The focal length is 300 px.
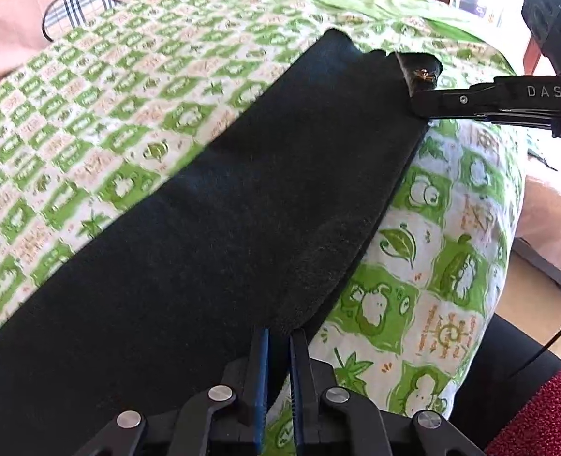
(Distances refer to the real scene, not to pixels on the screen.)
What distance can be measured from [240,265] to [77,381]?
0.364 feet

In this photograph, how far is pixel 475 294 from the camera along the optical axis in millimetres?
146

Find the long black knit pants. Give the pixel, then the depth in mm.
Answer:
[169,244], 157 mm

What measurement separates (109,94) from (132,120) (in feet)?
0.33

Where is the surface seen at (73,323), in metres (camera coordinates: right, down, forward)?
(-0.117, 0.050, 0.132)

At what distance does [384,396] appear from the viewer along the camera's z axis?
12.1cm

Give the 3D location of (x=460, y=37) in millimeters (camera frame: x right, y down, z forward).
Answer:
(259, -287, 311)

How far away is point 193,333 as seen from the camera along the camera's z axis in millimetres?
131

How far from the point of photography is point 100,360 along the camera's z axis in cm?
12.3

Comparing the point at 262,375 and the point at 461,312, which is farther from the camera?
the point at 461,312

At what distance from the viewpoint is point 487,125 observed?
0.671 ft

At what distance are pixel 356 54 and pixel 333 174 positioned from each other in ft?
0.39

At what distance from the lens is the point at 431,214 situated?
167 millimetres

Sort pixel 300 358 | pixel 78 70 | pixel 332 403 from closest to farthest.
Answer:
pixel 332 403 → pixel 300 358 → pixel 78 70

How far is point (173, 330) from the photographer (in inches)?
5.20

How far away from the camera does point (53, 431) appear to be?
0.10 metres

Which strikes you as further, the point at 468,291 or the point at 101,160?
the point at 101,160

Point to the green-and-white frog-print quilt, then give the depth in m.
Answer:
(43, 167), 0.223 m

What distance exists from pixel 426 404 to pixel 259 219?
13.1 cm
